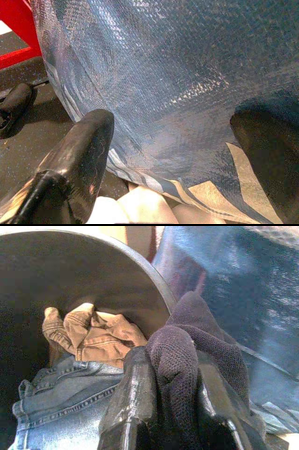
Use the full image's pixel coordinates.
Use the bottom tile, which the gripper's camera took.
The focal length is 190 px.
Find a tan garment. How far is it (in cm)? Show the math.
Pixel: (91, 335)
Edges: (90, 361), (97, 311)
Span in pixels = sqrt((97 - 90)**2 + (361 - 311)**2) = 50 px
Physical span ~ 8.3 cm
Distance = focal length * physical span / span in pixels = 190 * 8.3 / 50 = 31.5 cm
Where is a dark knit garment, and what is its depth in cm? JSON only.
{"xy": [187, 361], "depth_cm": 6.6}
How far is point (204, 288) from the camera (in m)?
0.304
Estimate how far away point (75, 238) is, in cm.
17.8
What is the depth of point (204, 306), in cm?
13.6
